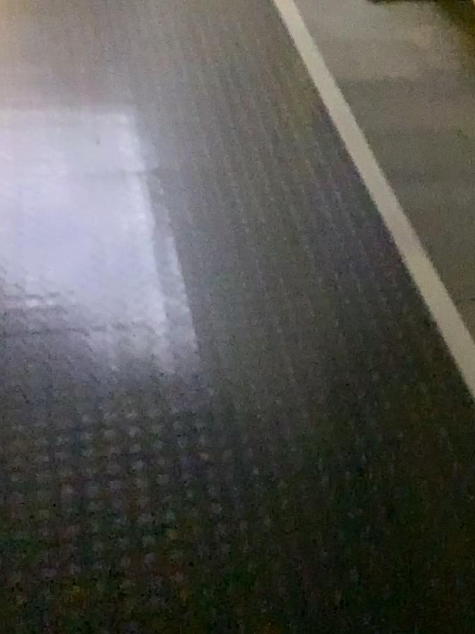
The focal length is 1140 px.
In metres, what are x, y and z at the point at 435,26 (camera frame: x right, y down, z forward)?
(0.57, -0.84, 3.23)

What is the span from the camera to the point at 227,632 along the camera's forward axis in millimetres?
1522

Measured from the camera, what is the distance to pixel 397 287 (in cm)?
210

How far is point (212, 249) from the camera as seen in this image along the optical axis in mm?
2169

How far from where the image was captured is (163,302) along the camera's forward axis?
204 centimetres

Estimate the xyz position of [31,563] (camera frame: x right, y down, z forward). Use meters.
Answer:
(-0.28, 0.33, 1.60)

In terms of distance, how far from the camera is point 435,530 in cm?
166

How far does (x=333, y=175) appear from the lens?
2395 millimetres

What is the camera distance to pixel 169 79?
2690 mm

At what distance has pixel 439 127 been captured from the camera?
2.82 m

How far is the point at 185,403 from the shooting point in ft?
6.06

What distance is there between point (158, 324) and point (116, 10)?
130cm

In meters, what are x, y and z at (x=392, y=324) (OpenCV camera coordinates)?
(0.28, 0.01, 2.01)
